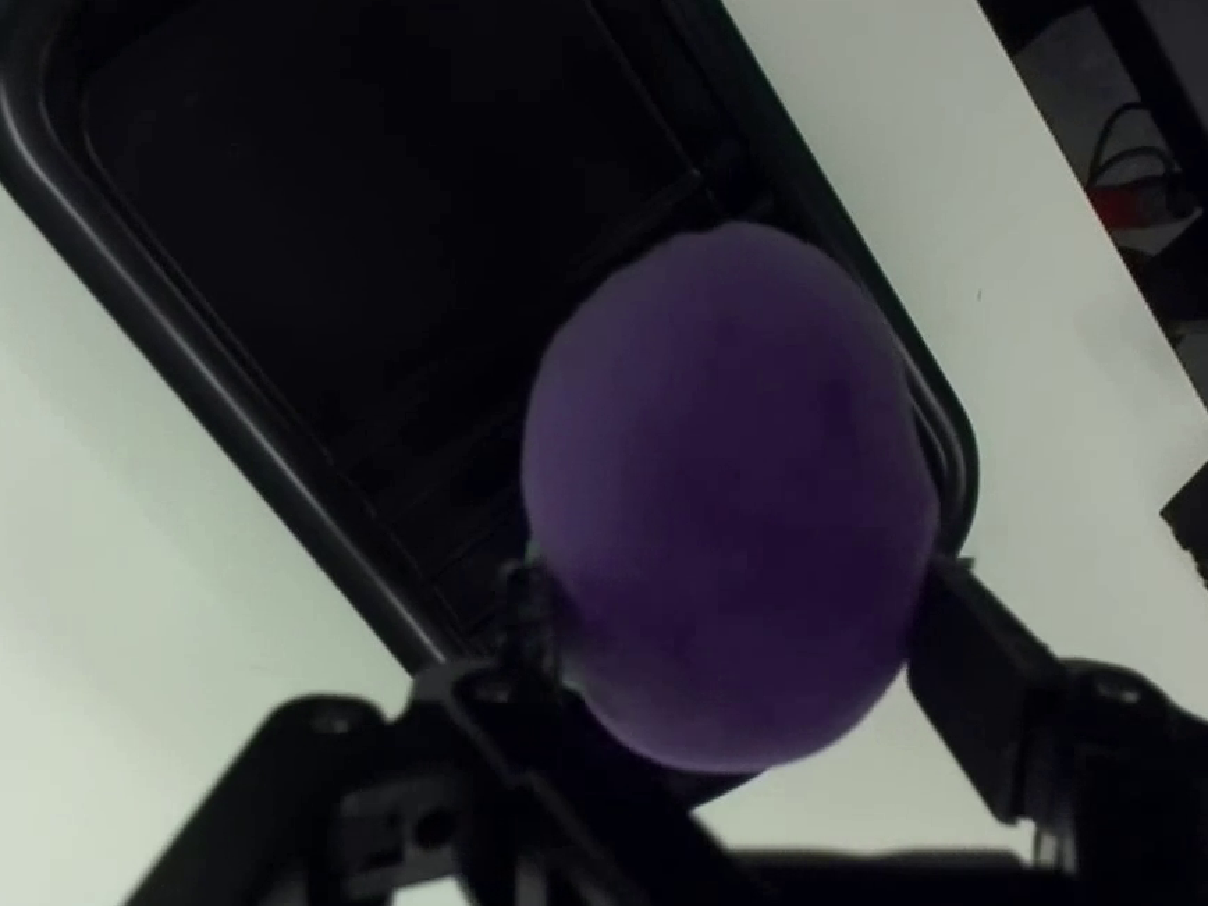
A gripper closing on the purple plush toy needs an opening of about 6.6 cm.
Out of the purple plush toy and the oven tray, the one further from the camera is the oven tray.
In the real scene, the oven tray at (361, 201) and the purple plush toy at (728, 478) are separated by 13.4 cm, point to point.
